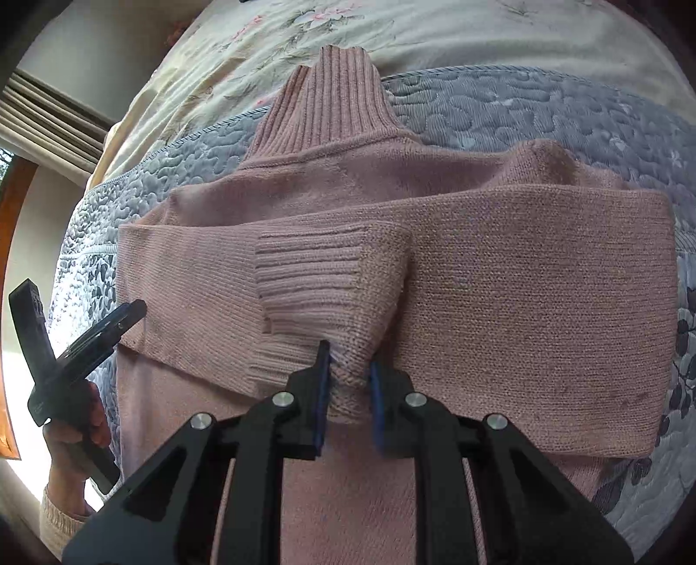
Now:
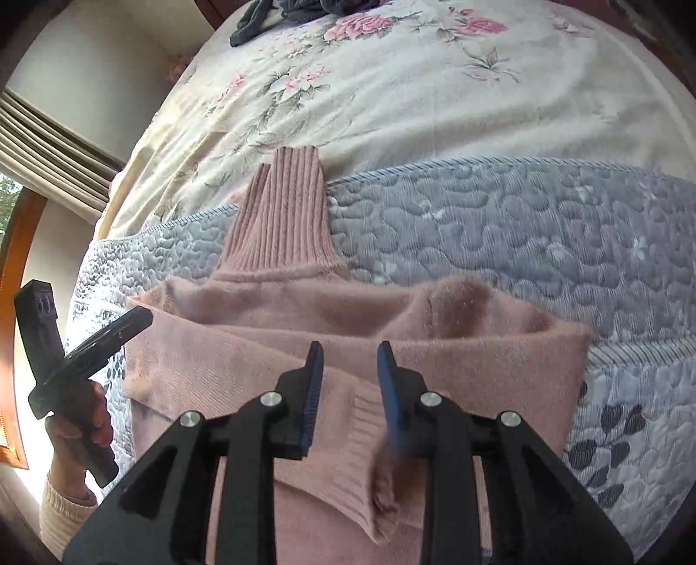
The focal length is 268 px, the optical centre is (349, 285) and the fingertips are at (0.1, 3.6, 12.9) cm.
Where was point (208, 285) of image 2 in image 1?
[232, 176]
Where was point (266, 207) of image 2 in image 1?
[312, 94]
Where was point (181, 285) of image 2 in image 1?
[191, 190]
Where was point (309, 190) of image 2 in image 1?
[365, 76]
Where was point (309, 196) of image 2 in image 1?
[366, 80]
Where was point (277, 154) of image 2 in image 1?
[323, 51]
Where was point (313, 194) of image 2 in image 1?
[370, 78]
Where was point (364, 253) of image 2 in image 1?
[435, 130]
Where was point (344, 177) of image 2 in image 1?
[398, 73]
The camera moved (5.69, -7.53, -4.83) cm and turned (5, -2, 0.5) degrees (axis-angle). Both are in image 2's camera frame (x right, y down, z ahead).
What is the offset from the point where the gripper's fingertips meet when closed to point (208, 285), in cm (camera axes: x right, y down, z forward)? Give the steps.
In image 1: (232, 176)
Lens distortion: too large to triangulate
Depth ~ 25.8 cm
Right of the camera ~ -15.0 cm
Down from the camera ~ 0.0 cm
Offset = (right, down, depth) - fingertips = (-15.0, 0.0, 25.8) - (0.1, 3.6, 12.9) = (-15.1, -3.6, 12.9) cm
Between the fingers? no
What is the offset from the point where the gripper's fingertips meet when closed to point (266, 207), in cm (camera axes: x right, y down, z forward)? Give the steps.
In image 1: (312, 94)
Lens distortion: too large to triangulate
Depth ~ 25.8 cm
Right of the camera ~ -8.5 cm
Down from the camera ~ -8.0 cm
Offset = (right, down, depth) - fingertips = (-8.5, -8.0, 25.8) - (0.1, 3.6, 12.9) = (-8.6, -11.6, 12.9) cm
Between the fingers? no
